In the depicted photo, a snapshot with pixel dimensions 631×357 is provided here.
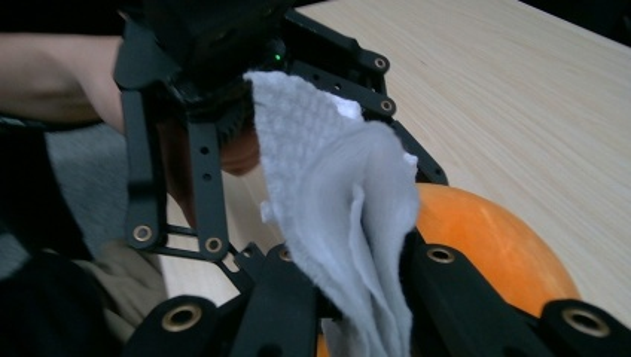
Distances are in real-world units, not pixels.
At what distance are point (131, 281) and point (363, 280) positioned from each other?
1.068ft

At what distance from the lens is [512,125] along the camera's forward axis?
1.065ft

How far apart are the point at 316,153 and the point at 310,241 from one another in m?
0.020

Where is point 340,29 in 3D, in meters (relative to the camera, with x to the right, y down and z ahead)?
(0.036, -0.216, 0.467)

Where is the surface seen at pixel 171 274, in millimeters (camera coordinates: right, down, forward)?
(-102, 68, 229)

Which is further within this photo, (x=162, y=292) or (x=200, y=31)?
(x=162, y=292)

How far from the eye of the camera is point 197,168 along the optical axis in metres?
0.112

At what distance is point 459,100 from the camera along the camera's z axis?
354mm

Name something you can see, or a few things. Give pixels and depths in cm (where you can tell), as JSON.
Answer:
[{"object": "wipe", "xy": [343, 186], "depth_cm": 7.2}, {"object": "ball", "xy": [482, 238]}]

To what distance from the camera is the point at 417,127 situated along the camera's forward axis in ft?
1.072

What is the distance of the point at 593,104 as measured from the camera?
0.344 metres

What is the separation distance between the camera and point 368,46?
0.433 meters

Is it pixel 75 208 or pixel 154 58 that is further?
pixel 75 208

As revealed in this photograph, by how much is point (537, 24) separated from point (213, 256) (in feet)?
1.853

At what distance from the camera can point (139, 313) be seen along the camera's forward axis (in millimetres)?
297

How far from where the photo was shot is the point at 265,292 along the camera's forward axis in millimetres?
63

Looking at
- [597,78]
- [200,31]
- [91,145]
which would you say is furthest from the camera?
[91,145]

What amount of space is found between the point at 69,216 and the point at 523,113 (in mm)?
552
